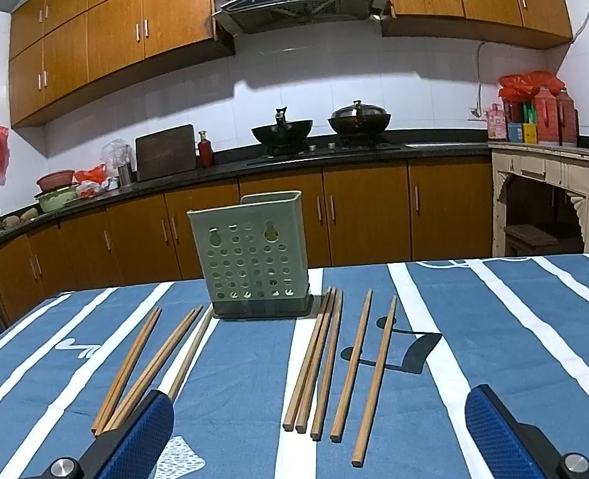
Prompt: which of the point at (191, 144) and the point at (543, 216) does the camera see from farther away
Response: The point at (191, 144)

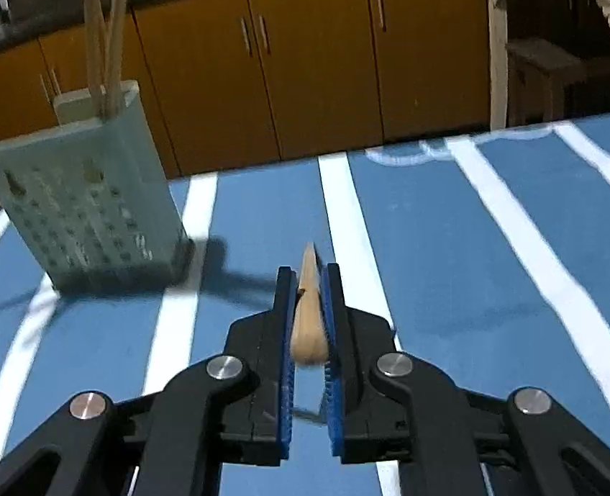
Prompt: which of the point at (354, 184) and the point at (229, 267) does the camera see from farther away
Response: The point at (354, 184)

